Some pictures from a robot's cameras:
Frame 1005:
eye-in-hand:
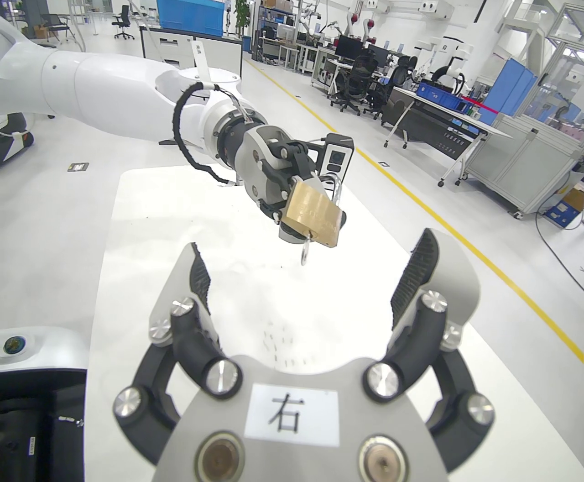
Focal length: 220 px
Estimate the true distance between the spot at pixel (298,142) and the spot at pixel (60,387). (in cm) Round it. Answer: around 86 cm
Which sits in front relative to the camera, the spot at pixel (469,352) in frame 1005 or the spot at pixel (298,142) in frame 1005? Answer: the spot at pixel (298,142) in frame 1005
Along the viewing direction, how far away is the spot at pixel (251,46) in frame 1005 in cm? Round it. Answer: around 552 cm
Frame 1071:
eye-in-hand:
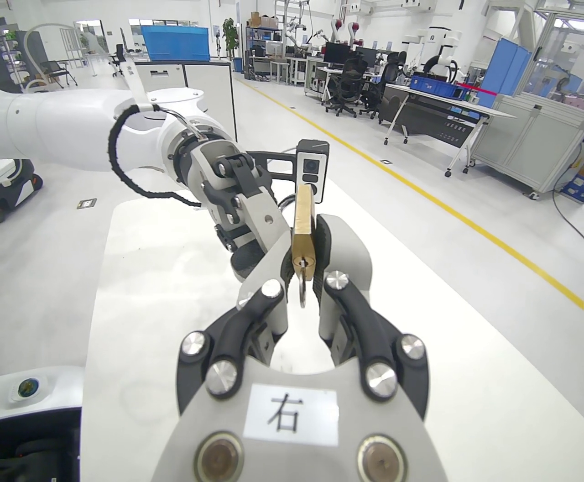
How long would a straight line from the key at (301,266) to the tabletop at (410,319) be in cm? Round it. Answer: around 34 cm
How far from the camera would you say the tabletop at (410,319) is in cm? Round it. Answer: around 36 cm
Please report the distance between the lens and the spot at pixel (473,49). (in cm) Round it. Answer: around 419 cm
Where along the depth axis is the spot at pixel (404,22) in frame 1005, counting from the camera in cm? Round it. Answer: around 487 cm
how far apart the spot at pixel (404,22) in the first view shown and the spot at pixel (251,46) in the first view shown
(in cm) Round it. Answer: around 379 cm
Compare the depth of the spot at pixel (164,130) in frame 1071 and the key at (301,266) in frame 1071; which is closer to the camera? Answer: the key at (301,266) in frame 1071
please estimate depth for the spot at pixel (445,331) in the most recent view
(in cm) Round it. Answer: around 34 cm
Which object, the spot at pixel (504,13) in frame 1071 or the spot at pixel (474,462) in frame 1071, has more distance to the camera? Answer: the spot at pixel (504,13) in frame 1071
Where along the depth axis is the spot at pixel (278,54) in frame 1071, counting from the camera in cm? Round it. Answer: around 547 cm
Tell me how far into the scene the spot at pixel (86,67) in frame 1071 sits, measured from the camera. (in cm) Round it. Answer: around 455 cm
